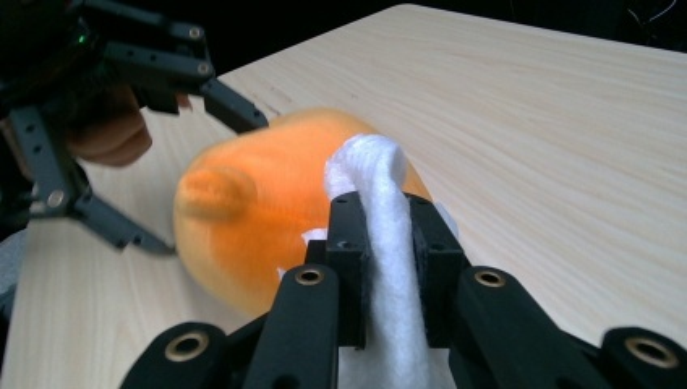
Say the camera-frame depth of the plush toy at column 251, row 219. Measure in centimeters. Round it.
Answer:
about 13cm
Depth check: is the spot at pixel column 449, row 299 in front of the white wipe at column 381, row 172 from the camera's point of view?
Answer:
yes
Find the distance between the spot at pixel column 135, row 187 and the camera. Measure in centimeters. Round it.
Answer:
about 35cm
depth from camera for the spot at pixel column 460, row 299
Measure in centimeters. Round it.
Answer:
about 7cm
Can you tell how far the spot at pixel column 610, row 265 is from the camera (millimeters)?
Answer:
about 194mm
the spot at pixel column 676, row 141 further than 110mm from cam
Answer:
yes
